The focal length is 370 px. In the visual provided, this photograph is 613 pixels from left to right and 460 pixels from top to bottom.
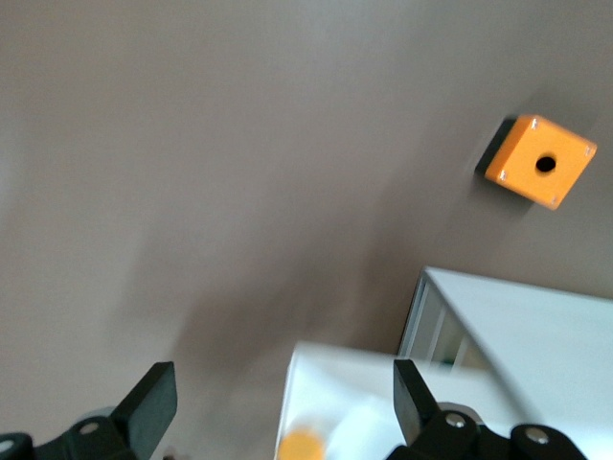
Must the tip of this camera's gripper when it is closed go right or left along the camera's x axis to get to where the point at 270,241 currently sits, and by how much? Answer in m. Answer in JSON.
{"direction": "left", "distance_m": 0.040}

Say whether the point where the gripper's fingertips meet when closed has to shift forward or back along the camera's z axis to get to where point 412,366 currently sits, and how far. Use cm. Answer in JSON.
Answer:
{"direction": "back", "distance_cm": 2.5}

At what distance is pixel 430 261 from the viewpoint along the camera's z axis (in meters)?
0.495

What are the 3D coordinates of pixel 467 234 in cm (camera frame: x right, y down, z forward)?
(20.7, 0.4, 48.0)

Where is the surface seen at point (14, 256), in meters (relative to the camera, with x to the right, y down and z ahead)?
(-0.412, 0.035, 0.515)

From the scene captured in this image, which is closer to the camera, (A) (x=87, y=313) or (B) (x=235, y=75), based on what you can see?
(B) (x=235, y=75)

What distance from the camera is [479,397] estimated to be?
26.7 cm

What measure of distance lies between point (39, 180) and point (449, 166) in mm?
524

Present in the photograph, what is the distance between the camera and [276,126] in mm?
447

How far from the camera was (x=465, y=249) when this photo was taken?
487mm

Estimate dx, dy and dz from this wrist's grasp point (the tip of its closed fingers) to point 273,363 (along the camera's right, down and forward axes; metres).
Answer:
(-0.043, 0.139, 0.394)

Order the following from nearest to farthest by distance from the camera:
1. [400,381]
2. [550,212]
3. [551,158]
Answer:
[400,381] < [551,158] < [550,212]

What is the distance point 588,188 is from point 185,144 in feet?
1.654

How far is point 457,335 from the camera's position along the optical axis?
0.365 m

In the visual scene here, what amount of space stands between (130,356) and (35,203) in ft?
0.842

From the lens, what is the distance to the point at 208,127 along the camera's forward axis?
45.0cm

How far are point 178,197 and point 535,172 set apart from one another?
0.420 metres

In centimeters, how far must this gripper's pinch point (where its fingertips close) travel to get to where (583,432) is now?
20.1

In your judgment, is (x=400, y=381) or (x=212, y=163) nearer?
(x=400, y=381)

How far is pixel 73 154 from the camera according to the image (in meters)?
0.466

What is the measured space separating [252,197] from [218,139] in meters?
0.083

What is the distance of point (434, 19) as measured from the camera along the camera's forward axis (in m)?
0.403

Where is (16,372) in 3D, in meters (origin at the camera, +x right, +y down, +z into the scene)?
(-0.460, 0.222, 0.579)

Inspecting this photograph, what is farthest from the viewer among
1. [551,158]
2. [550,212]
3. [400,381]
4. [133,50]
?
[550,212]

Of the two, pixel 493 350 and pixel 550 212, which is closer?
pixel 493 350

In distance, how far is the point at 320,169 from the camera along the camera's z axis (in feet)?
1.514

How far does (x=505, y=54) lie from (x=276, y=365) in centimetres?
50.5
